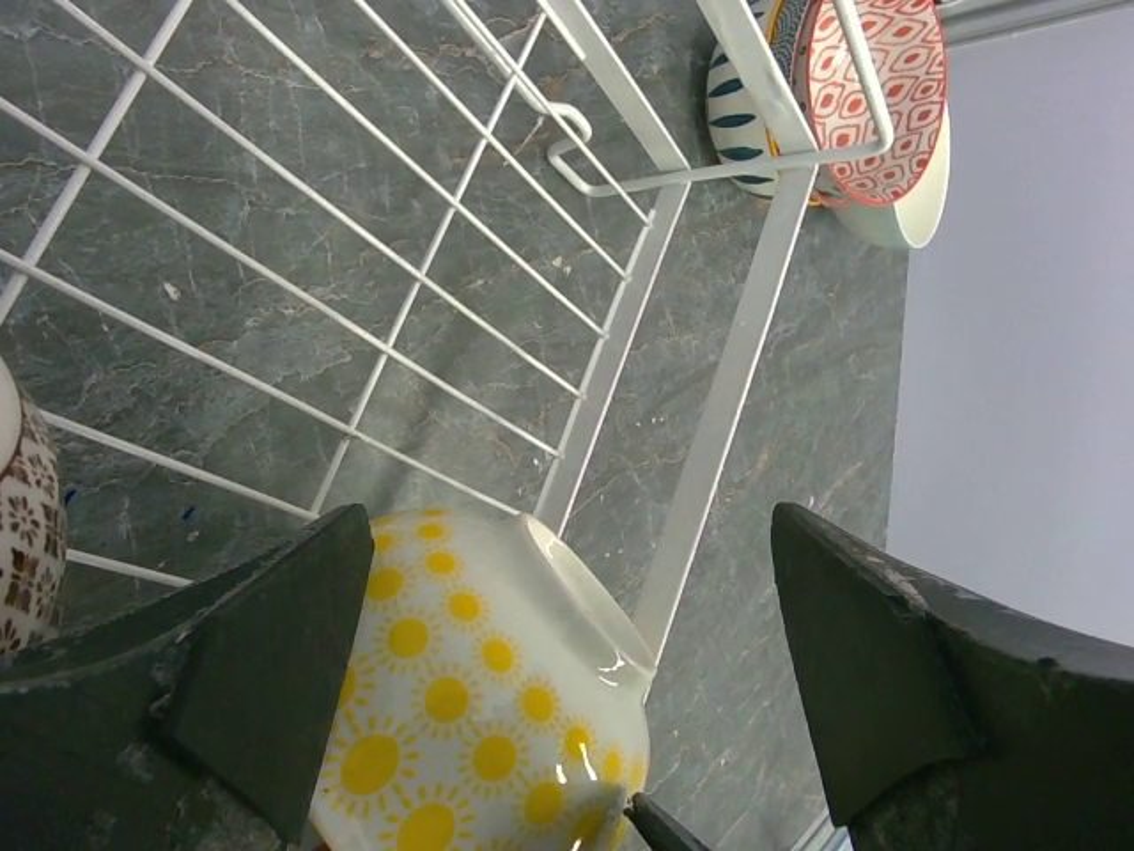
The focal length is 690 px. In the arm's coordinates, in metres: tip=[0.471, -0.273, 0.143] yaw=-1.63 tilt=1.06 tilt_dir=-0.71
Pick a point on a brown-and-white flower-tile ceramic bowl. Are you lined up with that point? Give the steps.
Brown-and-white flower-tile ceramic bowl: pixel (32, 522)
Where the gripper would land, going straight down: (296, 453)
Gap right in the picture ≈ -0.090 m
Gap up in the picture ≈ 0.013 m (measured in the arm's xy plane; from this camera angle, the point appears below the landing spot)
Picture right, in the arm's axes = (cos(yaw), sin(yaw)) = (cos(-1.63), sin(-1.63)) = (-0.059, -0.998)
Picture up, in the arm's axes = (-sin(yaw), cos(yaw)) = (0.998, -0.059)
Move = gap right · picture right + gap up · picture up = -0.090 · (-0.059, -0.998) + 0.013 · (0.998, -0.059) = (0.018, 0.089) m
New position = tip + move = (0.471, -0.273) + (0.018, 0.089) = (0.489, -0.184) m
Length of the move = √(0.018² + 0.089²) = 0.091 m
Lined up (within 0.02 m)? 0.091 ≥ 0.02, so no
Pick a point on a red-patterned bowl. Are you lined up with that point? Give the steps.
Red-patterned bowl: pixel (904, 27)
Where the gripper would land, going straight down: (296, 453)
Gap right in the picture ≈ 0.294 m
Gap up in the picture ≈ 0.205 m
Picture right, in the arm's axes = (cos(yaw), sin(yaw)) = (cos(-1.63), sin(-1.63)) = (-0.059, -0.998)
Picture up, in the arm's axes = (-sin(yaw), cos(yaw)) = (0.998, -0.059)
Move = gap right · picture right + gap up · picture up = 0.294 · (-0.059, -0.998) + 0.205 · (0.998, -0.059) = (0.187, -0.306) m
New position = tip + move = (0.471, -0.273) + (0.187, -0.306) = (0.658, -0.579) m
Length of the move = √(0.187² + (-0.306)²) = 0.359 m
Lined up (within 0.02 m)? 0.359 ≥ 0.02, so no
